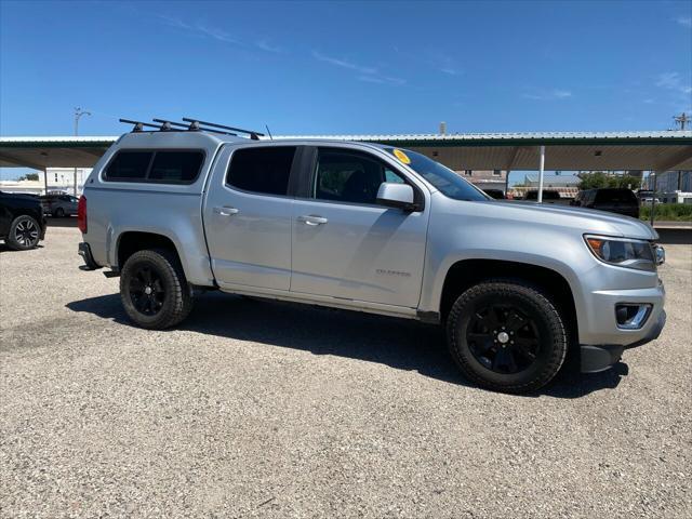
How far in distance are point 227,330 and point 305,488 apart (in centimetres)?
312

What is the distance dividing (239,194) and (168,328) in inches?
66.5

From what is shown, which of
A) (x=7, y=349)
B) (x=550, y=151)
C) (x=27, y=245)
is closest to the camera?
(x=7, y=349)

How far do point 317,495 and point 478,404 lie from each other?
1.60m

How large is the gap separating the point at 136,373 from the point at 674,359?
16.1ft

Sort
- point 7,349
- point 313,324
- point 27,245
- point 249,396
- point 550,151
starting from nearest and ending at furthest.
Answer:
1. point 249,396
2. point 7,349
3. point 313,324
4. point 27,245
5. point 550,151

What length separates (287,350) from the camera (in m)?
4.93

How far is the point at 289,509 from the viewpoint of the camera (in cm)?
256

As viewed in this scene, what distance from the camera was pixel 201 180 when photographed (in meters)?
5.21

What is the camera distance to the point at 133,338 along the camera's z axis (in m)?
5.23

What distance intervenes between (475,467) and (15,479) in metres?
2.47

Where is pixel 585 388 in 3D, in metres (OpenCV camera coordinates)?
(1.92, 1.04, 4.21)

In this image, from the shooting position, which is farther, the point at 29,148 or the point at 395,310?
the point at 29,148

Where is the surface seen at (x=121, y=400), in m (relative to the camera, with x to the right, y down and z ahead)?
(-1.60, 1.01, 3.74)

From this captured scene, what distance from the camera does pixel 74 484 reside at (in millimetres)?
2699

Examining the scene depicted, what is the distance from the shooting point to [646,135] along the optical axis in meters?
18.0

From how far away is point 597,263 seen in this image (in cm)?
371

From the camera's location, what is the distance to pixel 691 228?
2878 centimetres

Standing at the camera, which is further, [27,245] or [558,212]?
[27,245]

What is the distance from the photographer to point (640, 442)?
10.9ft

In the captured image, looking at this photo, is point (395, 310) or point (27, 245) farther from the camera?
point (27, 245)

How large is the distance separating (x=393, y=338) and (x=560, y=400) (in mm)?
1864

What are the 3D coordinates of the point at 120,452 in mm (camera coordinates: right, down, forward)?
(-1302, 1115, 3031)
